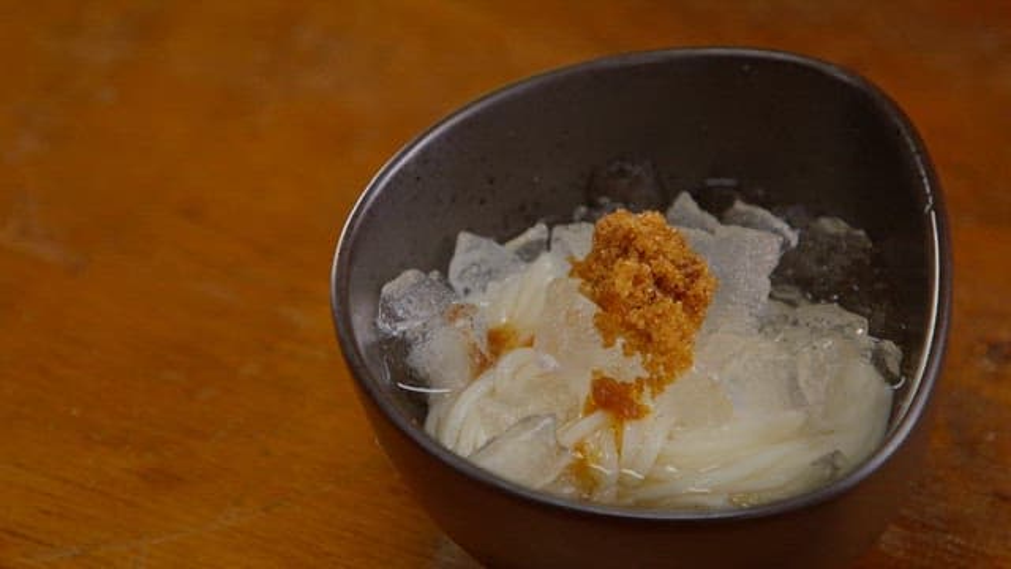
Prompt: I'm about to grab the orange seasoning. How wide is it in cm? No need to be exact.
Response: 3 centimetres

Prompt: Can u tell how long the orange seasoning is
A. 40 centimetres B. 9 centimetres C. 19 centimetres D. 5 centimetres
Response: D

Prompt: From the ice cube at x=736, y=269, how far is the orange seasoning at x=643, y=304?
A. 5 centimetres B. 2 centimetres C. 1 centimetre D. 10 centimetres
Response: A

